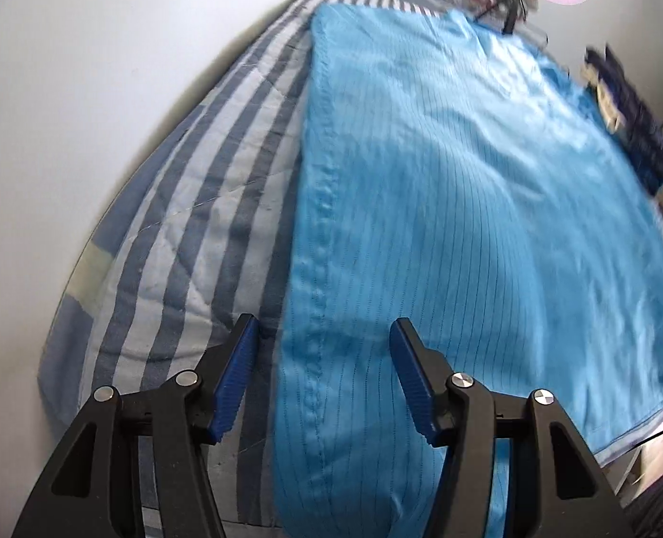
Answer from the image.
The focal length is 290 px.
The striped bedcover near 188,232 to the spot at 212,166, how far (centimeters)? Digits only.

4.0

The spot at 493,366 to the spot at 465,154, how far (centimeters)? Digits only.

13.5

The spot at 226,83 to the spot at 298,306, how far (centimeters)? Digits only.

15.6

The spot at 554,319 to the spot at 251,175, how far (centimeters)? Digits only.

19.0

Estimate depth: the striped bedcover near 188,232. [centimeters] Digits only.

11.8

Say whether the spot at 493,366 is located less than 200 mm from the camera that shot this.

yes

